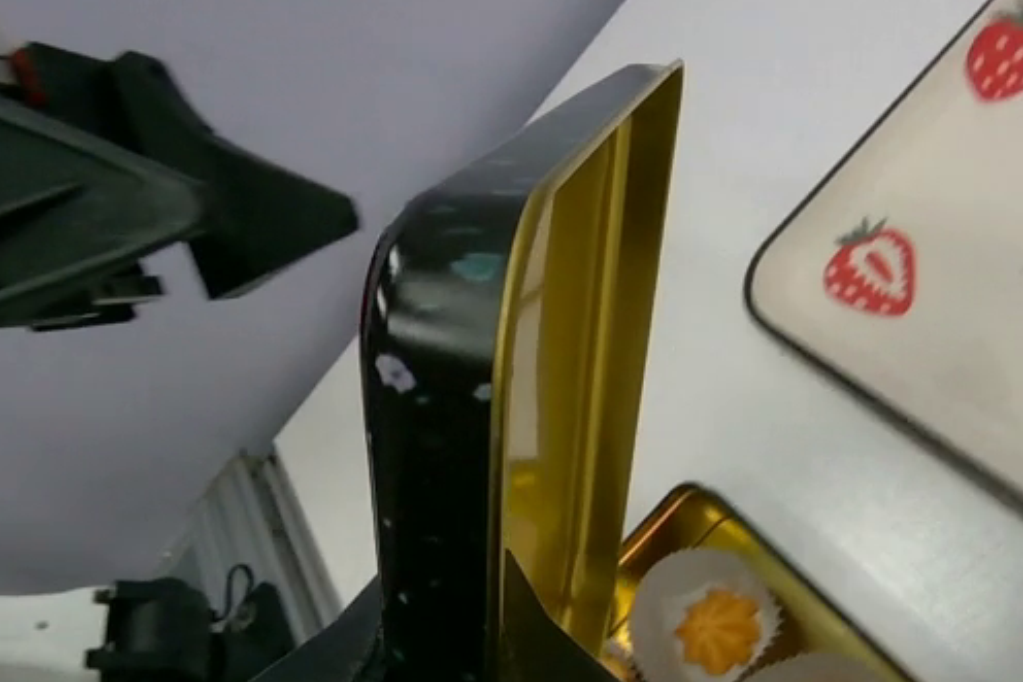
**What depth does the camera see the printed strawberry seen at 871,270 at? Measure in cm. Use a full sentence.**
The image puts the printed strawberry seen at 871,270 at a depth of 43.0 cm.

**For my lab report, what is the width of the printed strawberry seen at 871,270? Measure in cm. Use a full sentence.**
The physical width of the printed strawberry seen at 871,270 comes out to 4.6 cm.

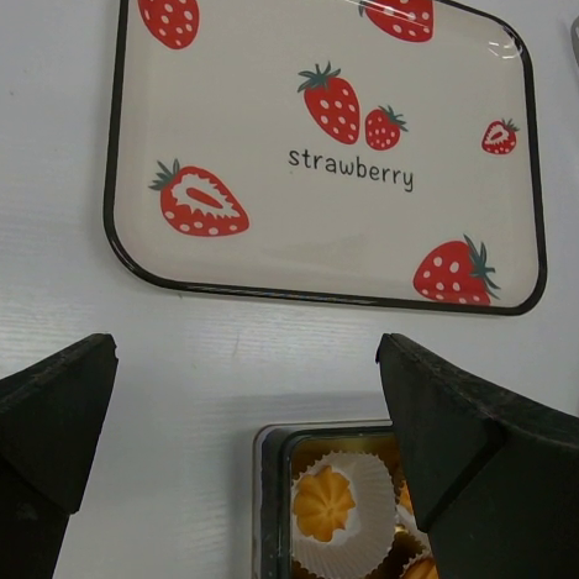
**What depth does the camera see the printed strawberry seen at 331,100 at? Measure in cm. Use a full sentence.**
The image puts the printed strawberry seen at 331,100 at a depth of 36.3 cm.

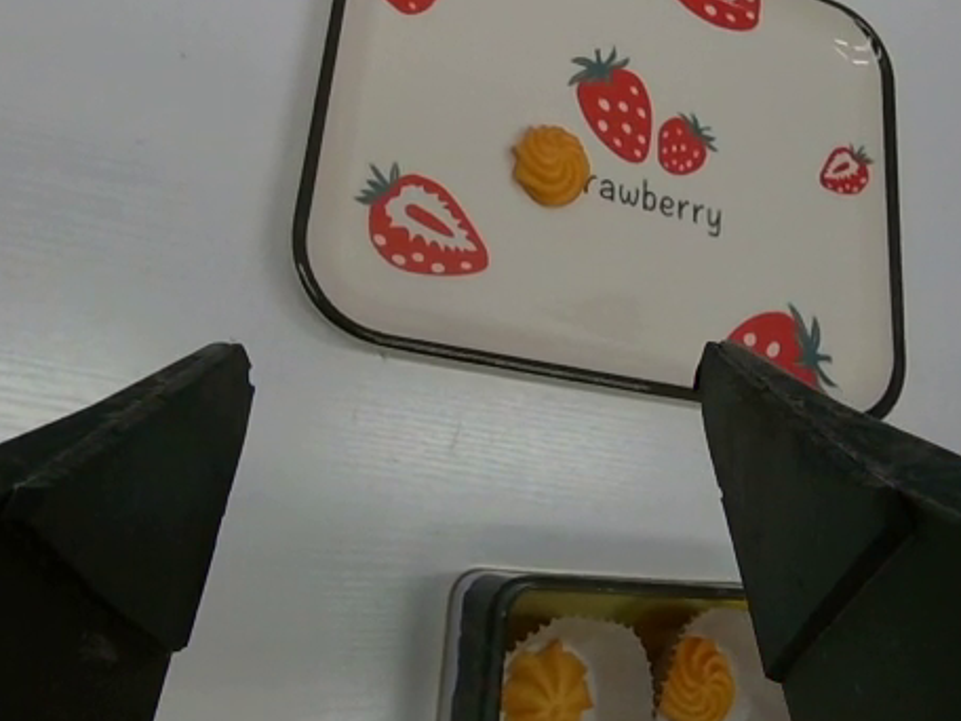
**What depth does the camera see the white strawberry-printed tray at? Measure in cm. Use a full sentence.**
The image puts the white strawberry-printed tray at a depth of 42.5 cm.

